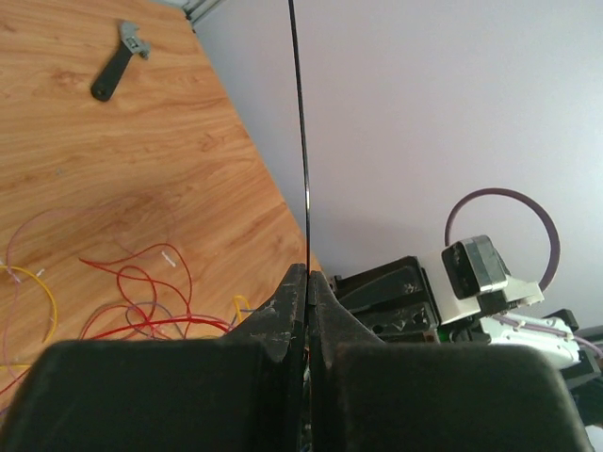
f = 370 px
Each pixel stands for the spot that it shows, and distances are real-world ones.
the spot at pixel (179,250)–the spot at pixel (74,330) distance: 17.7 centimeters
farther one between the spot at pixel (74,330) and the spot at pixel (246,245): the spot at pixel (246,245)
point-to-point distance the spot at pixel (130,171)–the spot at pixel (353,20): 52.4 centimeters
camera-to-spot at pixel (221,164) distance: 67.7 centimeters
Distance (the spot at pixel (246,245), the spot at pixel (555,33)): 65.5 centimeters
the spot at pixel (555,33) depth from viewpoint: 63.4 centimeters
sensor-to-spot at pixel (353,20) distance: 72.1 centimeters
the spot at pixel (179,250) depth estimate: 51.4 centimeters
